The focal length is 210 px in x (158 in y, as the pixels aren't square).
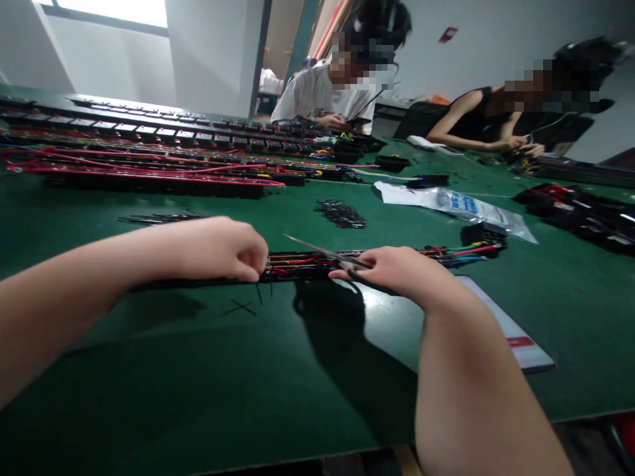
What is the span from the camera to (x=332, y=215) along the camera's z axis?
19.15 inches

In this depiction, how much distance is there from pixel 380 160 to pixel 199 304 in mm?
797

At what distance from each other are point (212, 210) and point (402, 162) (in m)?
0.681

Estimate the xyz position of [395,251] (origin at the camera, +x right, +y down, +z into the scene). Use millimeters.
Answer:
(86, 21, 280)

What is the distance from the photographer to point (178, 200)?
37.9cm

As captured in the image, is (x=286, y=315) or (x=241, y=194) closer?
(x=286, y=315)

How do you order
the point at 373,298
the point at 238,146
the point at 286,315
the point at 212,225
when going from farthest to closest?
the point at 238,146, the point at 373,298, the point at 286,315, the point at 212,225

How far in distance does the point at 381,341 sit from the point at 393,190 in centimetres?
53.2

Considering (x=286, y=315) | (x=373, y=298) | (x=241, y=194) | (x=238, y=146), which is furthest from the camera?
(x=238, y=146)

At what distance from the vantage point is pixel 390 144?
1.188 meters

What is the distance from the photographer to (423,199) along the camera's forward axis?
671mm

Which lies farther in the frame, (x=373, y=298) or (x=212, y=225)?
(x=373, y=298)

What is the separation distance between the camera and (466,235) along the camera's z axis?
1.879 feet

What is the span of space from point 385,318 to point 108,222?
0.465 m

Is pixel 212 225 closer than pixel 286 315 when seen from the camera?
Yes

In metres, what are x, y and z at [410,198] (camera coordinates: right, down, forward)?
(0.239, -0.142, 0.660)

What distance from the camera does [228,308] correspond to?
249 millimetres

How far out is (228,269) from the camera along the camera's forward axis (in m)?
0.160

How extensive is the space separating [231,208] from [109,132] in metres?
0.512

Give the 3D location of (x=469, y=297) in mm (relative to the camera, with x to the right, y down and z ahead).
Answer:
(129, 70, 230)

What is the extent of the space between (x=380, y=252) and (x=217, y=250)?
202 mm

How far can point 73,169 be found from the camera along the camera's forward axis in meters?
0.298

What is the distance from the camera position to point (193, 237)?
13.0 cm
